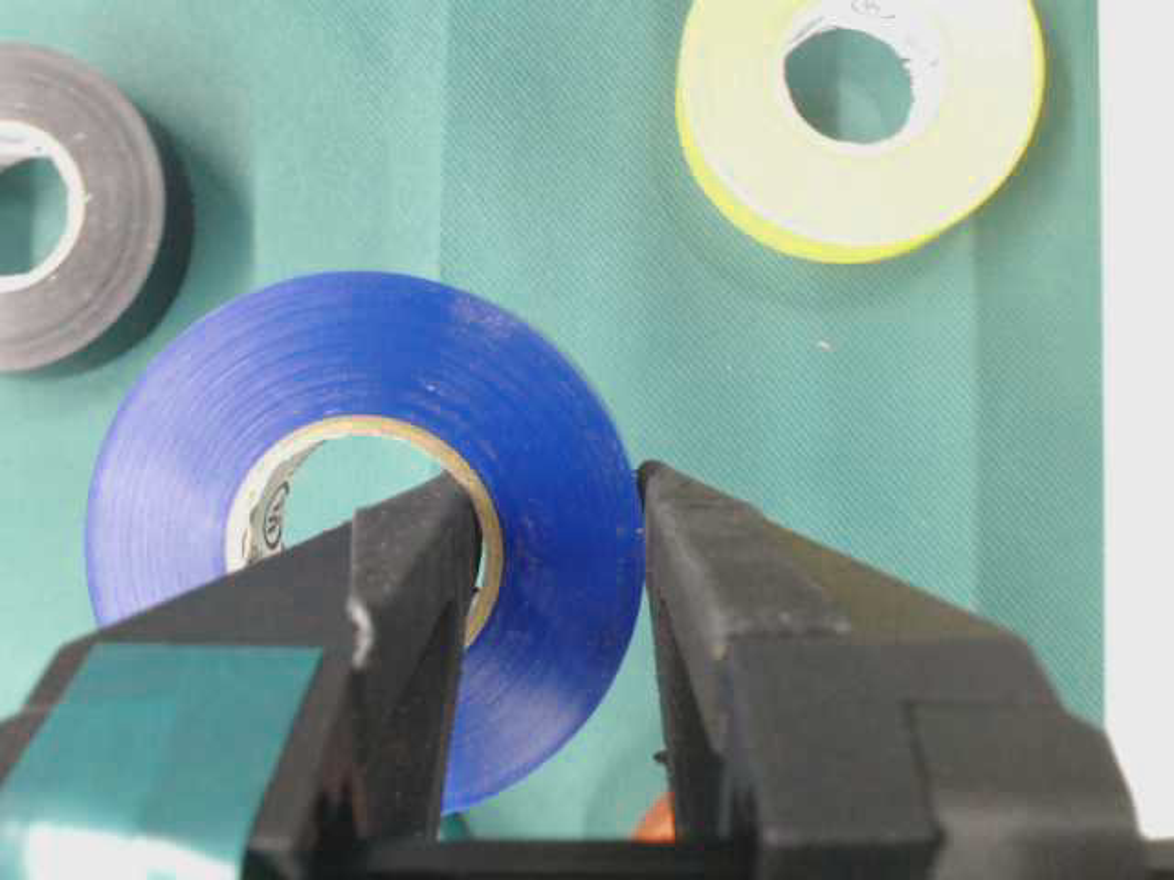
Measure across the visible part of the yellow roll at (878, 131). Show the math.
Real span ≈ 7.2 cm
Opposite edges: (679, 131), (1033, 131)
Span in the image = 1033 - 679 = 354 px
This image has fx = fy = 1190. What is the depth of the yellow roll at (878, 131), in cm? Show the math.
Depth = focal length · real span / span in the image = 1190 · 7.2 / 354 = 24.2 cm
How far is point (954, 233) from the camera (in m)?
0.260
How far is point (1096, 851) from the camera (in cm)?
7.3
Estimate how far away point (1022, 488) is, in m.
0.257
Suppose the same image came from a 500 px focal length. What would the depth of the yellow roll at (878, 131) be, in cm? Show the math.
Depth = focal length · real span / span in the image = 500 · 7.2 / 354 = 10.2 cm
